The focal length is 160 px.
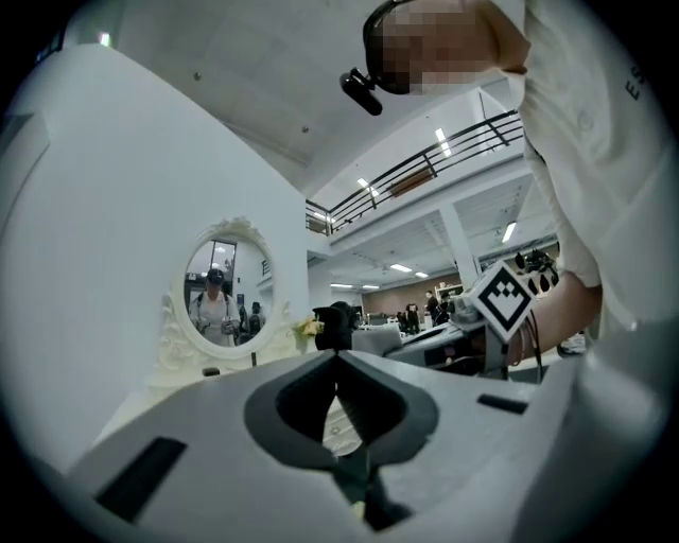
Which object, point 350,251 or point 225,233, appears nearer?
point 225,233

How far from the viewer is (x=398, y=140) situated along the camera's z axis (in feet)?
10.78

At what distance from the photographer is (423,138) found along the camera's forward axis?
3.08 m

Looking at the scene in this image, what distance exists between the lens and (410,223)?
263.3 cm

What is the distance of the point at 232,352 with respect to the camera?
64.4 centimetres

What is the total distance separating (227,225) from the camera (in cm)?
77.8

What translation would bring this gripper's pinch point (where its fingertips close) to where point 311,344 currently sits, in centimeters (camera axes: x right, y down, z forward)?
(-18.7, 40.4, 83.8)

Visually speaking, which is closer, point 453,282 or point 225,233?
point 225,233

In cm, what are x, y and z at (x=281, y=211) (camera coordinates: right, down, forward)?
(-44.1, -45.8, 112.9)

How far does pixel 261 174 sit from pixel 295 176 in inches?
163.21

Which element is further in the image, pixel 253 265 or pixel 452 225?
pixel 452 225

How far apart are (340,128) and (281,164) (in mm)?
1961

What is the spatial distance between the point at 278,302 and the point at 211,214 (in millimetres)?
645

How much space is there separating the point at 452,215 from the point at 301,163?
13.970ft

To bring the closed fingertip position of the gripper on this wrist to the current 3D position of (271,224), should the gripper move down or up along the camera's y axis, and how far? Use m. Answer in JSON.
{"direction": "up", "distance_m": 0.382}

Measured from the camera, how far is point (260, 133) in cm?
317.9

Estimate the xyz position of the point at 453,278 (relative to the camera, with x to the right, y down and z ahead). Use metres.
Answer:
(4.451, 0.257, 5.491)

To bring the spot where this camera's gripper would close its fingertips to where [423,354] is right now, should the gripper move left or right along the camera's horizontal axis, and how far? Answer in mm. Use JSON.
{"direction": "right", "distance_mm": 85}

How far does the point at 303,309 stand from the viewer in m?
1.04

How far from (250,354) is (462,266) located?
254.5 centimetres

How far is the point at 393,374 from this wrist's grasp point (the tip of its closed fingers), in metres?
0.04

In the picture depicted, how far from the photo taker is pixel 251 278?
89.9cm

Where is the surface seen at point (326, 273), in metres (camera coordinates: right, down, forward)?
(-0.419, 0.039, 4.893)

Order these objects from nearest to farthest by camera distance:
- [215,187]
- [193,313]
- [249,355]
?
[193,313]
[249,355]
[215,187]

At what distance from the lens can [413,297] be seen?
5.57m

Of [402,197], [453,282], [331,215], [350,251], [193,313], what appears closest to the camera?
[193,313]

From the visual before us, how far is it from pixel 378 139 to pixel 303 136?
196.7 cm
